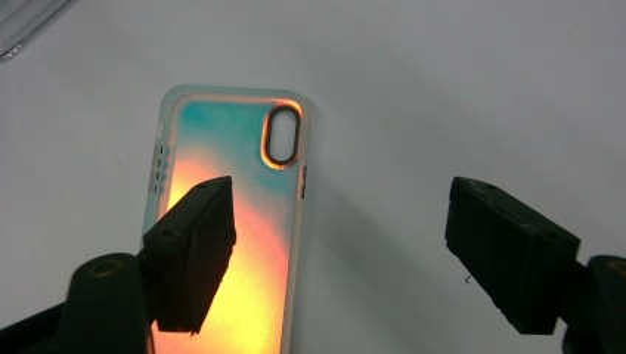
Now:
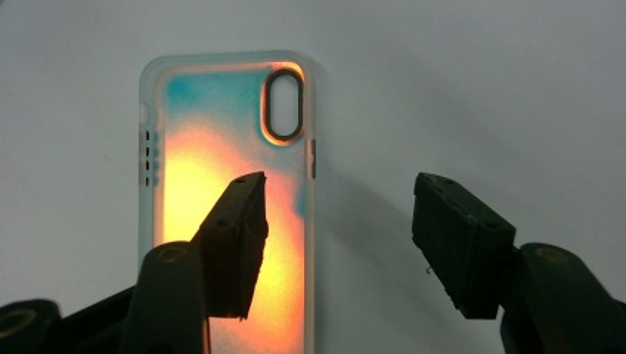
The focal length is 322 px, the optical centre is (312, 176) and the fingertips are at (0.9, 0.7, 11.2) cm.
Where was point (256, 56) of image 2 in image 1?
[262, 93]
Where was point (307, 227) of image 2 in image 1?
[292, 241]
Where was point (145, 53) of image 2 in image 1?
[167, 80]
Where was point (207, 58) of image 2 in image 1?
[221, 90]
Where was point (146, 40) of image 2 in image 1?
[171, 70]
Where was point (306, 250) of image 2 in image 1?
[290, 262]
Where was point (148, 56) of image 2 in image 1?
[170, 83]
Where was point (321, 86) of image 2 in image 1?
[315, 122]
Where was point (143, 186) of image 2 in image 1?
[152, 194]
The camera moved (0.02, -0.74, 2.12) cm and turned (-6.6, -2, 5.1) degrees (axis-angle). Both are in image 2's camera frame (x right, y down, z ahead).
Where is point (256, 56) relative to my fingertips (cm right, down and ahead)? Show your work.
Match in image 1: (262, 93)
Lens distortion: small
Without the rotation = (262, 93) rotated by (6.6, 2, -5.1) degrees = (263, 57)
Parallax in x = 263 - 256 = 7 px, too small to triangulate
Depth ≈ 13.9 cm
Right of the camera = (x - centre x) × depth / focal length = (256 - 312) × 13.9 / 322 = -2.4 cm
Down from the camera = (y - centre y) × depth / focal length = (56 - 176) × 13.9 / 322 = -5.2 cm
Offset = (right, down, depth) - fingertips = (-2.4, -5.2, 13.9) - (0.9, 0.7, 11.2) = (-3.3, -5.9, 2.7) cm
Between the fingers? no
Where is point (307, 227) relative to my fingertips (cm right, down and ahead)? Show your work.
Match in image 1: (292, 241)
Lens distortion: small
Without the rotation = (292, 241) rotated by (6.6, 2, -5.1) degrees = (308, 204)
Parallax in y = 204 - 227 = -23 px
Pixels from centre = 204 - 176 = 28 px
Depth = (focal length × move down - pixels from centre × move ahead) / parallax = (322 × (-0.74) - 28 × 2.12) / (-23) = (-238.28 - 59.36) / (-23) = -297.64 / (-23) = 12.9 cm
Right of the camera = (x - centre x) × depth / focal length = (307 - 312) × 12.9 / 322 = -0.2 cm
Down from the camera = (y - centre y) × depth / focal length = (227 - 176) × 12.9 / 322 = 2.0 cm
Offset = (right, down, depth) - fingertips = (-0.2, 2.0, 12.9) - (0.9, 0.7, 11.2) = (-1.1, 1.3, 1.7) cm
Between the fingers? no
